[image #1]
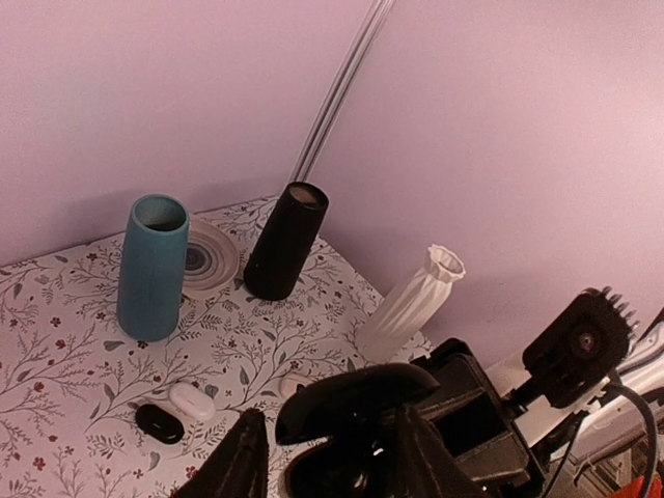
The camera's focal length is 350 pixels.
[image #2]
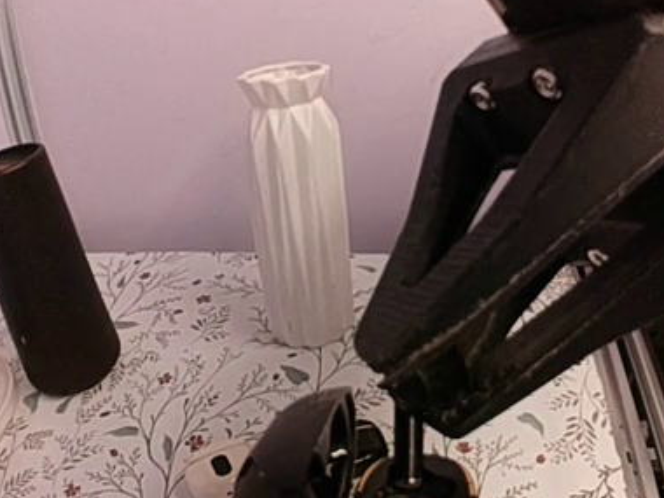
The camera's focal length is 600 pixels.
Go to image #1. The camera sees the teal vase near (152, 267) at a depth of 37.4 centimetres.
